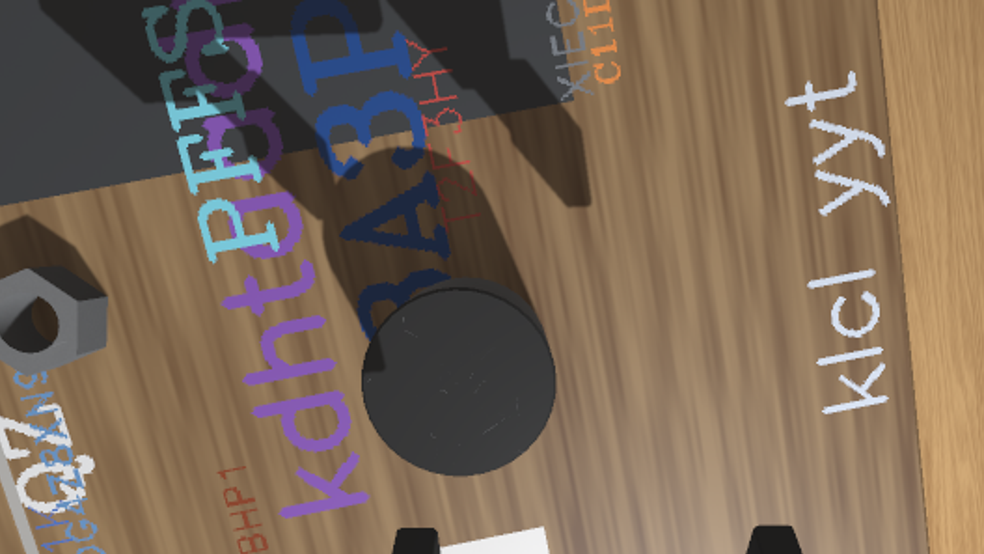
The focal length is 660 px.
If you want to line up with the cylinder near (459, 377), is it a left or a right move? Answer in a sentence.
I'm going with left.
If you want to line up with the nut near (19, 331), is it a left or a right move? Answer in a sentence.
I'm going with left.
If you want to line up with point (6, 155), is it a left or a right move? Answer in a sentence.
I'm going with left.
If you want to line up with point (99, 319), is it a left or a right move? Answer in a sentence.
I'm going with left.
